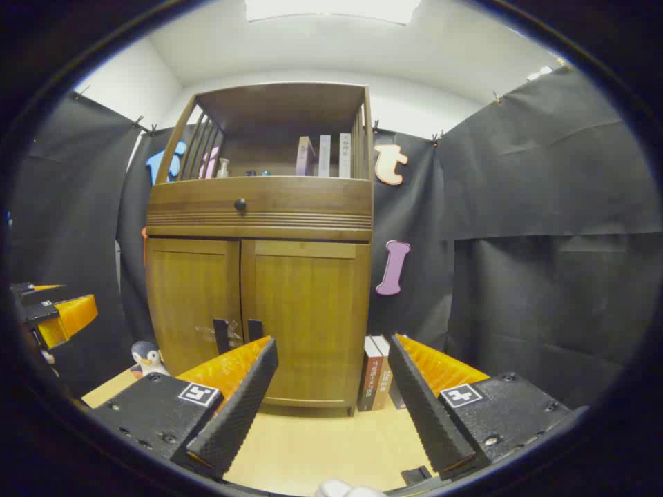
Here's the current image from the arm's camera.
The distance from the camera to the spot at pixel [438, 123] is 113 cm.
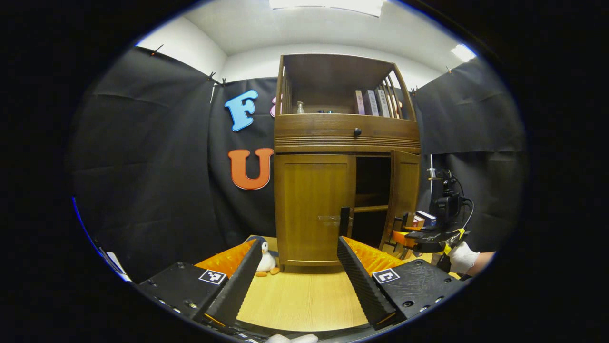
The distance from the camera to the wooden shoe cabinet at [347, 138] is 44 cm.
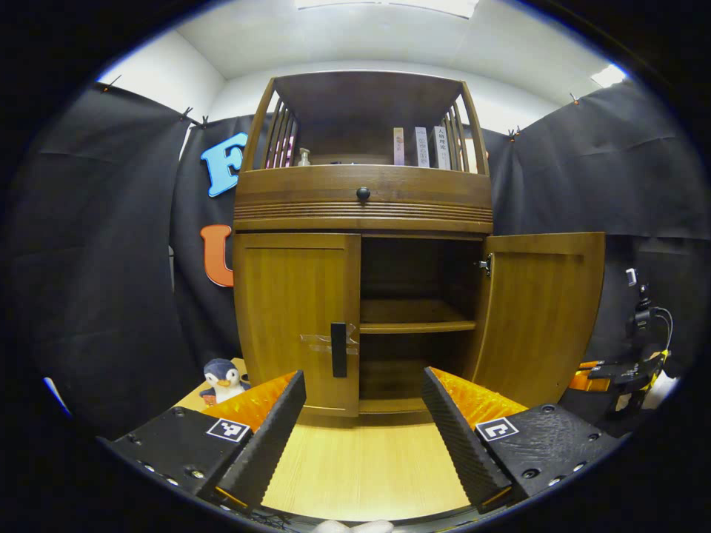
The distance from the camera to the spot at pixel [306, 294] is 43 cm.
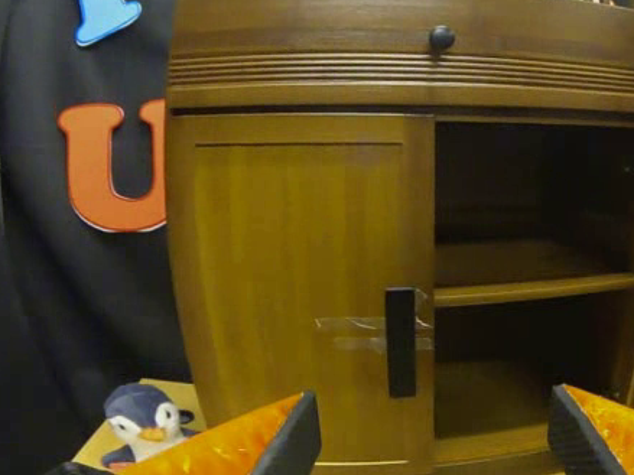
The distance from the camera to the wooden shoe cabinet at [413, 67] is 39 cm.
